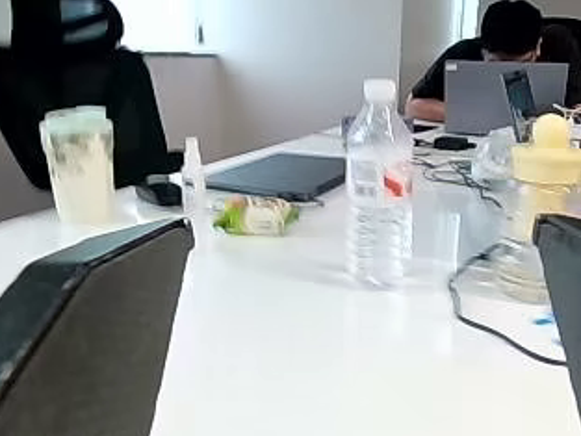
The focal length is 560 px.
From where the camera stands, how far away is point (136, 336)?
0.276ft

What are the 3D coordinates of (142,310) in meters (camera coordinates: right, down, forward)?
(-0.021, 0.013, 0.085)

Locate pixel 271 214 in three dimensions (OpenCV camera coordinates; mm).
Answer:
(-25, -6, 831)

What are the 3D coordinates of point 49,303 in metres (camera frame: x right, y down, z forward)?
(-0.027, 0.010, 0.069)

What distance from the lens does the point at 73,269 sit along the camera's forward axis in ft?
0.240

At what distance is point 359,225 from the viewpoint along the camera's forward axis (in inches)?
24.88

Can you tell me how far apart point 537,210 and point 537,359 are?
0.547ft

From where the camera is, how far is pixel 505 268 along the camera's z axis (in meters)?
0.613

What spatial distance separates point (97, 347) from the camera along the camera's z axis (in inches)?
2.92

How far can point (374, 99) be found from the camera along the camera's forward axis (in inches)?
24.00

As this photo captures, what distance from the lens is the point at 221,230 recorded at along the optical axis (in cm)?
85.7

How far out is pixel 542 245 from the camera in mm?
95

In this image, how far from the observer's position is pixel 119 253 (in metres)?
0.079

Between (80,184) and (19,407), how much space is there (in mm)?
854
